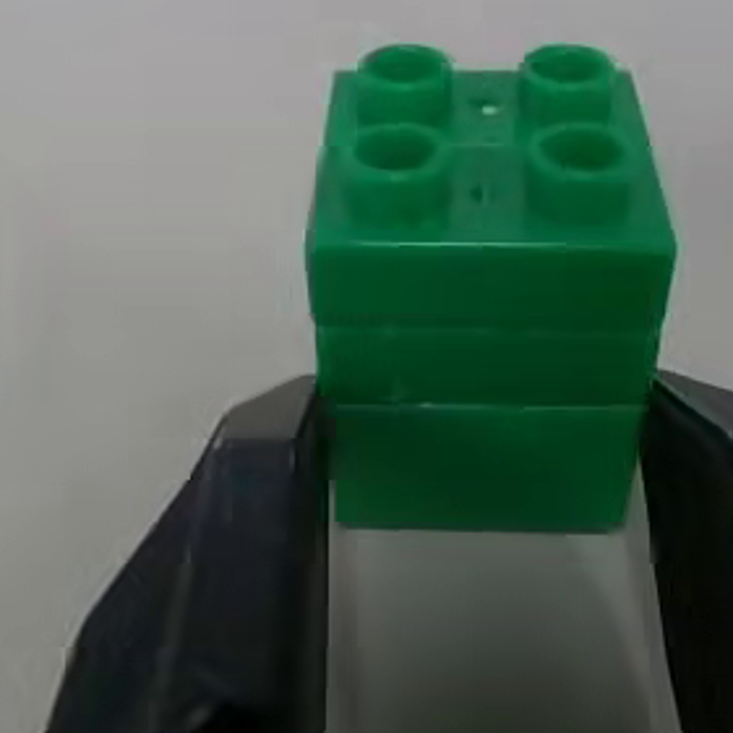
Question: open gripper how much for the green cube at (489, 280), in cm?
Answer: Around 3.1 cm across.

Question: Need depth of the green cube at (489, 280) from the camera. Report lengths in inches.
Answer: It's about 3.5 in away.

